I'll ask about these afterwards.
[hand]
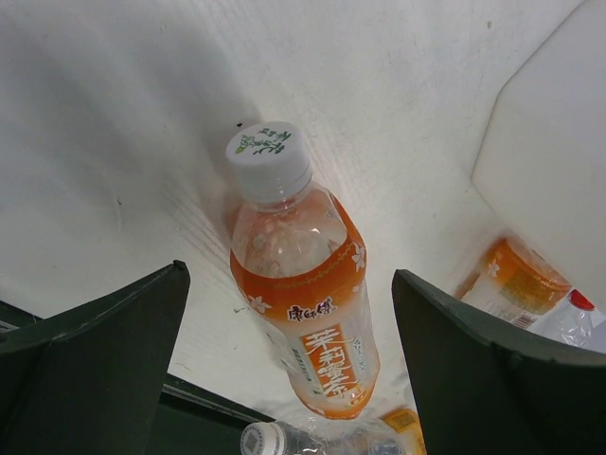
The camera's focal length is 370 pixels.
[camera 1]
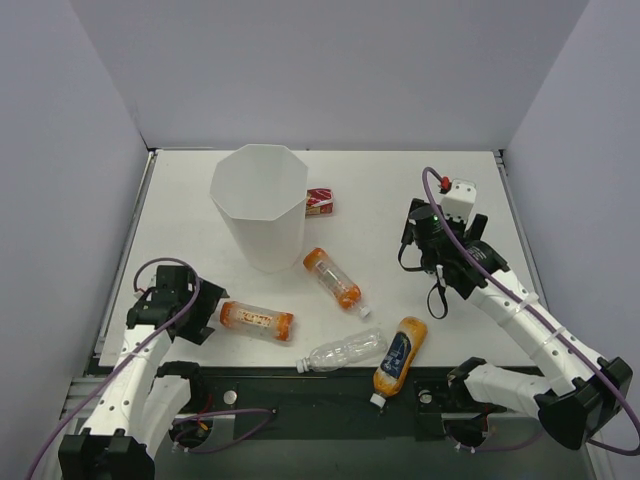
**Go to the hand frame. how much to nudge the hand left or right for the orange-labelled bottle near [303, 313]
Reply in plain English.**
Around 6 millimeters right.

